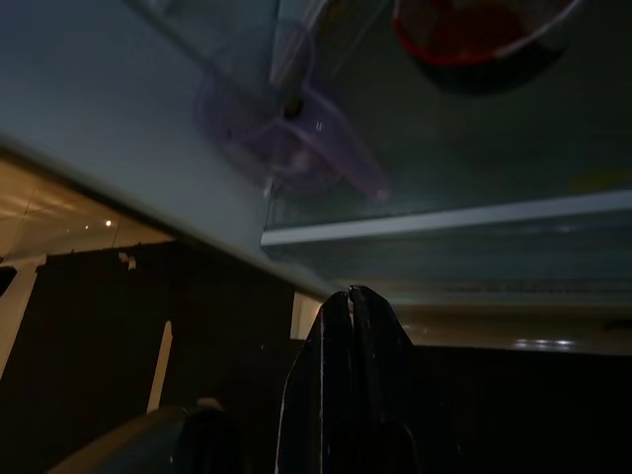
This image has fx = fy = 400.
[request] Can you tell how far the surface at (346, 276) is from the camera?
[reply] Somewhere near 46.7cm.
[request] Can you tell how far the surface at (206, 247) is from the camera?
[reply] Somewhere near 34.0cm.
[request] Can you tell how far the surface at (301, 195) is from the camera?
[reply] Somewhere near 37.0cm.
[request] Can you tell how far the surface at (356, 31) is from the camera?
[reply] Somewhere near 31.0cm.
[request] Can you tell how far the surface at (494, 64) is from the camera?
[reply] Somewhere near 25.5cm.
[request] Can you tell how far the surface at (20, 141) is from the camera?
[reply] Somewhere near 20.5cm.
